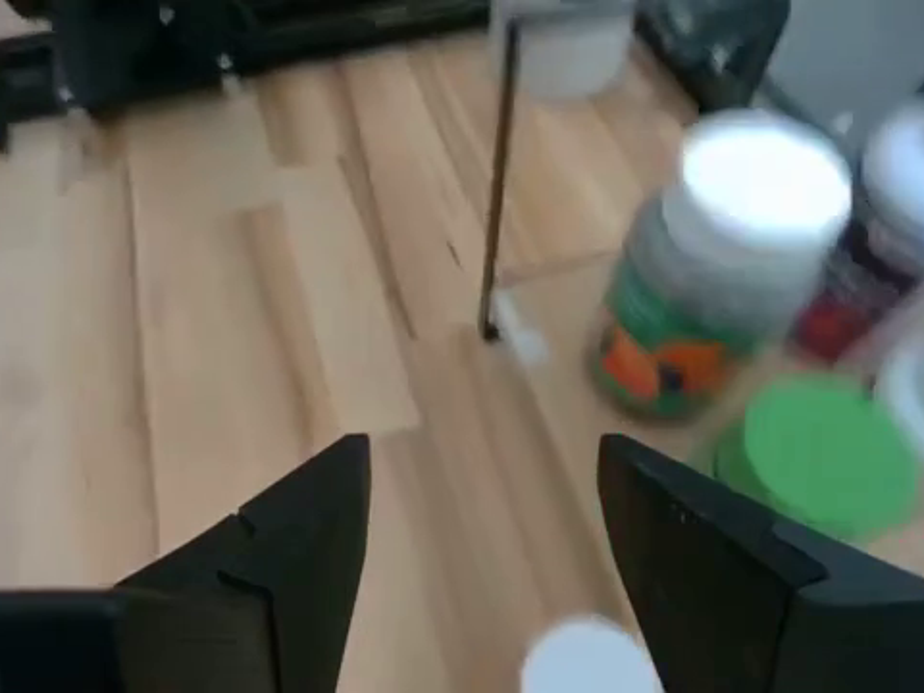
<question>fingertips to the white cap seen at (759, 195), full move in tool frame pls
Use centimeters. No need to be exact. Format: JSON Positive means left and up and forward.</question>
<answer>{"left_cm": -8, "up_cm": 3, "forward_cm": 9}</answer>
